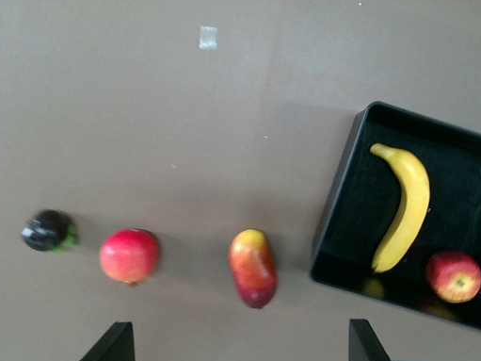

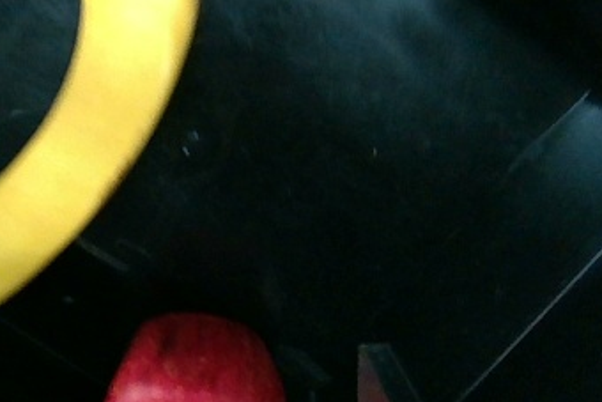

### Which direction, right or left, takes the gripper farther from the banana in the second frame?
Right

